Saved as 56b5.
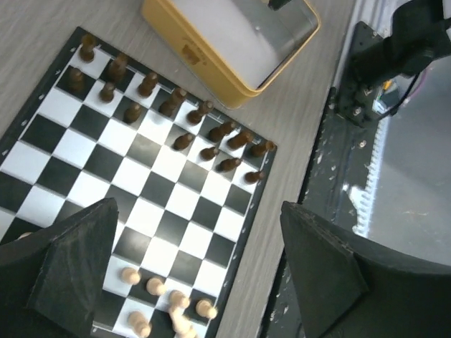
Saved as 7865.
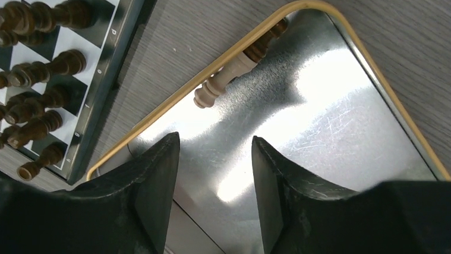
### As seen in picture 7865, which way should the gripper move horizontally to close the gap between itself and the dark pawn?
Left.

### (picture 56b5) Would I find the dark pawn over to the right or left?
Left.

